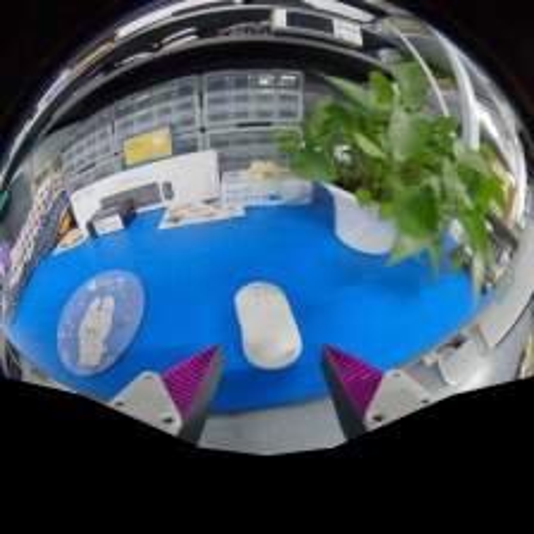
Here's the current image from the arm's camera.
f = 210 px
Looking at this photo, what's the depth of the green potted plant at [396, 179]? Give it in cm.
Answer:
approximately 15.9 centimeters
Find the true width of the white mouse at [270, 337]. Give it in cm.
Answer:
approximately 5.5 centimeters
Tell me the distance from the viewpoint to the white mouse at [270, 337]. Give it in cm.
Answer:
approximately 19.7 centimeters
